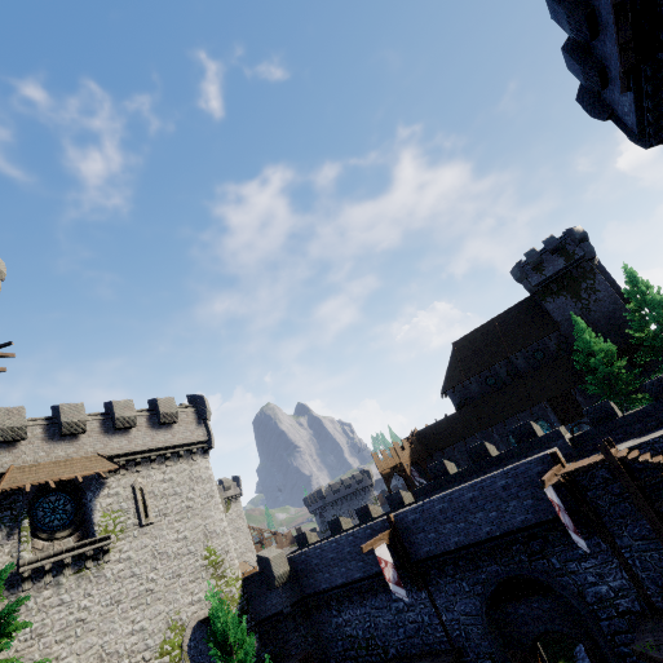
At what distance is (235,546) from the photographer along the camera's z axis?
205 ft

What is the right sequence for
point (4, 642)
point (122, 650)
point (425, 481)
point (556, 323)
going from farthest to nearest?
point (425, 481) → point (556, 323) → point (122, 650) → point (4, 642)

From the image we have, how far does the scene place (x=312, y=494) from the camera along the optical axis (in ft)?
256

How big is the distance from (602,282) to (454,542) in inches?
1328

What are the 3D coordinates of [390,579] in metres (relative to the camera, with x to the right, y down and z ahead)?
(3.01, 12.55, 21.08)

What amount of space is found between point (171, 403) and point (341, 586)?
16.4 m

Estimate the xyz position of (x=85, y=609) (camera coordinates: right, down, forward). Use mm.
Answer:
(-12178, 13765, 20388)

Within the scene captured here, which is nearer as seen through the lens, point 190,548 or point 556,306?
point 190,548

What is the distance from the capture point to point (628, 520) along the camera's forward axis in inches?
702

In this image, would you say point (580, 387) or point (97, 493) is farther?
point (580, 387)

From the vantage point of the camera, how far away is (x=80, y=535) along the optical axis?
22131mm

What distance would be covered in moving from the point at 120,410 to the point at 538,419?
3846 cm

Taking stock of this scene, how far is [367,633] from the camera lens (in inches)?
992

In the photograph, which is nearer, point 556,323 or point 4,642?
point 4,642

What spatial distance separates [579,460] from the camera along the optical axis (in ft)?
67.6

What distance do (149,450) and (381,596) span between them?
17.0m

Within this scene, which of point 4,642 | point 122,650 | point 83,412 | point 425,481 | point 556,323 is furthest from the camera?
point 425,481

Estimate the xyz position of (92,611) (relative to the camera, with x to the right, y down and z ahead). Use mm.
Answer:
(-11930, 13978, 20519)

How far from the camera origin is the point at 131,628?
21272 mm

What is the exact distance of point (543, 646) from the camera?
88.4ft

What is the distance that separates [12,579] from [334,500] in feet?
202

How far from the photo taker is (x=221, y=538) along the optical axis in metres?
27.3

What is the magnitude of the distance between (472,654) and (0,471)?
25.7m
